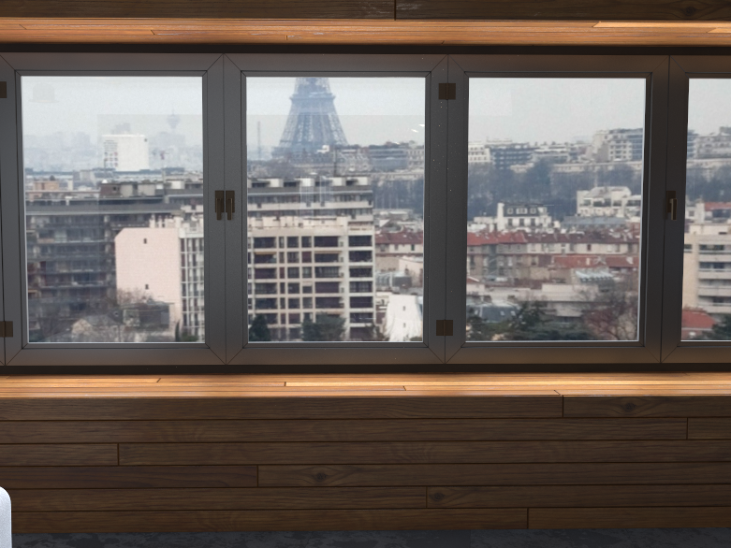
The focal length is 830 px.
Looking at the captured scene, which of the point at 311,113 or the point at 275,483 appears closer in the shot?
the point at 275,483

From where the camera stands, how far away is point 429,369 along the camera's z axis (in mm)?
3684

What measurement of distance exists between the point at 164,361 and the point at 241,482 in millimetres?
701

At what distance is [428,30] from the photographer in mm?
3282

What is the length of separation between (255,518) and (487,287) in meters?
1.39

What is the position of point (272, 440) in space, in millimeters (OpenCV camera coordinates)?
(-358, 645, 3191)

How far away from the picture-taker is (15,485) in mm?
3131

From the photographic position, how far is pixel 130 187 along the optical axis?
3.54 meters

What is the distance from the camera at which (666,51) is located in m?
3.65

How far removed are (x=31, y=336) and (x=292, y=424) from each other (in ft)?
4.17

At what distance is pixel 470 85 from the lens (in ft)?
11.9

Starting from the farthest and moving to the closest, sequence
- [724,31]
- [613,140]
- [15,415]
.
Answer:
[613,140] > [724,31] > [15,415]

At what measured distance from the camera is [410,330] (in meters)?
3.68

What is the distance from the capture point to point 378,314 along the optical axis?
12.0 ft

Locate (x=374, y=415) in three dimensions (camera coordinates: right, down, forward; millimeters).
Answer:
(35, 547, 3214)

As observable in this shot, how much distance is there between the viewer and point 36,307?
11.6 ft

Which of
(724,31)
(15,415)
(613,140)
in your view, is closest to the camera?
(15,415)

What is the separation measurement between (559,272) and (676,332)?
1.91 feet

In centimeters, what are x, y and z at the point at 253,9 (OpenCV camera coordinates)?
(-42, -98, 306)

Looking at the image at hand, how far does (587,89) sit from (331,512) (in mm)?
2091

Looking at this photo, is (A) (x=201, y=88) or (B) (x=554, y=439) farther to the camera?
(A) (x=201, y=88)

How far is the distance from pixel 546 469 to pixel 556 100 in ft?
5.14

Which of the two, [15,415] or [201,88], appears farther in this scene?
[201,88]
